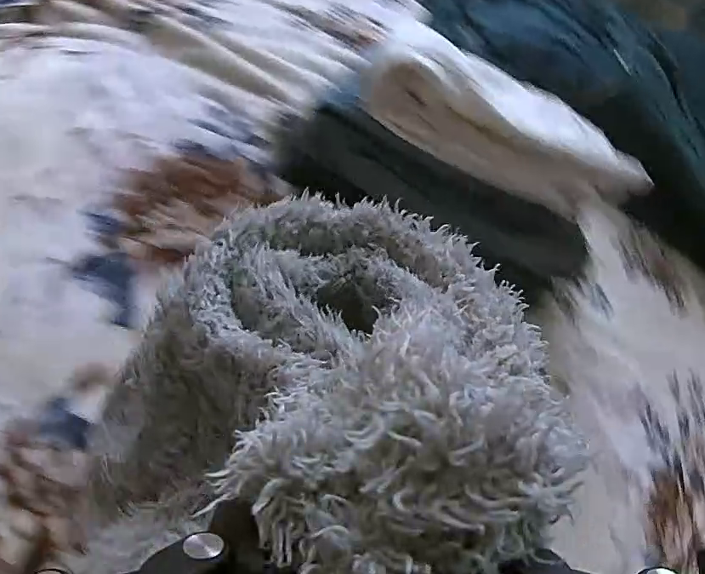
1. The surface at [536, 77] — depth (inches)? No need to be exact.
31 inches.
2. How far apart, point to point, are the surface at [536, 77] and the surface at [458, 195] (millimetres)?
469 millimetres.
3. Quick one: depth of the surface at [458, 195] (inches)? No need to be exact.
18 inches.
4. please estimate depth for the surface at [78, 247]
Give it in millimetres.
327 millimetres.
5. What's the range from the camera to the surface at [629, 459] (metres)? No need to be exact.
0.49 metres.
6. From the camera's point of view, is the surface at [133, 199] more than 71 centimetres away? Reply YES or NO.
NO.
